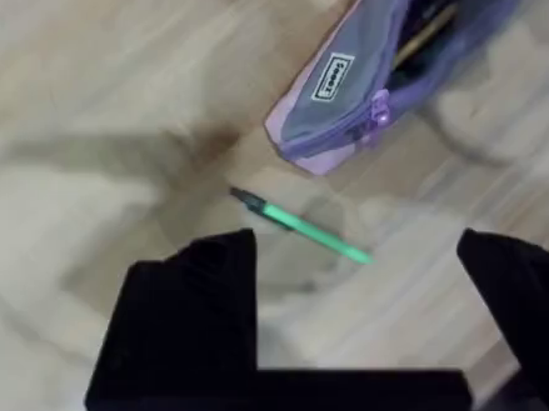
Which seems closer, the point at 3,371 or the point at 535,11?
the point at 3,371

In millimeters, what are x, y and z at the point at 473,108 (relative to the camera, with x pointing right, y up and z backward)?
(190, 94, -447)

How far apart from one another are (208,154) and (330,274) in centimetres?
15.3

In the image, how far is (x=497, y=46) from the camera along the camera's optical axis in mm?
451

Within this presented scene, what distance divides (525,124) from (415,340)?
0.240 m

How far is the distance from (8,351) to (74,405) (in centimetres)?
6.6

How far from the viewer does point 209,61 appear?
375 millimetres

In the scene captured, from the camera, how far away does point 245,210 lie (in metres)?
0.387

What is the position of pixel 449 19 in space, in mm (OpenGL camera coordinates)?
(151, 161, -402)

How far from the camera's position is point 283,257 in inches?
15.67

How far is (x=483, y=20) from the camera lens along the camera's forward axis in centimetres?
36.2

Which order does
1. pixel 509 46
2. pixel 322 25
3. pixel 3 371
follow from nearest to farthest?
pixel 3 371
pixel 322 25
pixel 509 46

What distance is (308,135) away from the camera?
1.121 ft

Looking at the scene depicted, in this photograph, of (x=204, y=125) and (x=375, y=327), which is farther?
(x=375, y=327)

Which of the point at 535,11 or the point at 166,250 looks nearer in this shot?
the point at 166,250

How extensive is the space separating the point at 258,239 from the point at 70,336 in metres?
0.168

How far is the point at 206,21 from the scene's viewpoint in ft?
1.226

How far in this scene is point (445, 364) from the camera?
0.453 metres

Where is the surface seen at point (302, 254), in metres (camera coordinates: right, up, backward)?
(0.024, -0.043, -0.403)

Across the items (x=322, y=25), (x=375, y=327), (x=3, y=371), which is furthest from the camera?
(x=375, y=327)

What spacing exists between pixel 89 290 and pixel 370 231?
0.248 m

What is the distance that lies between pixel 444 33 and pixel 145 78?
0.834 feet

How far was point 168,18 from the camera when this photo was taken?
36.5cm
